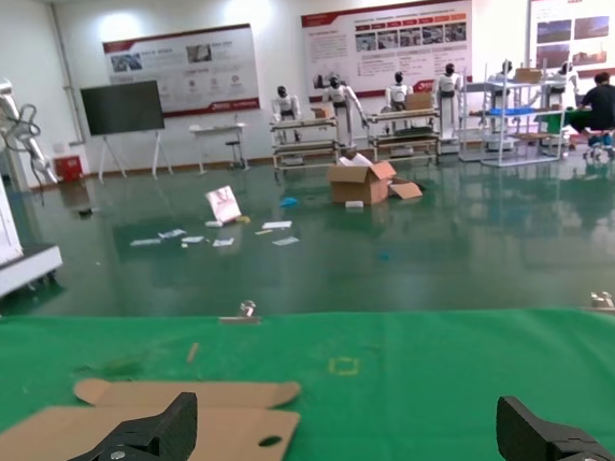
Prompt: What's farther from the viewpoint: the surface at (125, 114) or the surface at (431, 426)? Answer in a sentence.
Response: The surface at (125, 114) lies farther out.

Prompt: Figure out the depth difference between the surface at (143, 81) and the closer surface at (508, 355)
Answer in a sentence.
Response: That's about 21.9 ft.

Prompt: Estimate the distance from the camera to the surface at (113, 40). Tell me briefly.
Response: Roughly 23.3 ft.

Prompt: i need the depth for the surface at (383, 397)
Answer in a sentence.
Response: The depth is 1.7 ft.

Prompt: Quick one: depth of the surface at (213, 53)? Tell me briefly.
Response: 23.1 ft or so.

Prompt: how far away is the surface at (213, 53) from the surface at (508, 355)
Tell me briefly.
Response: Somewhere around 24.4 ft.

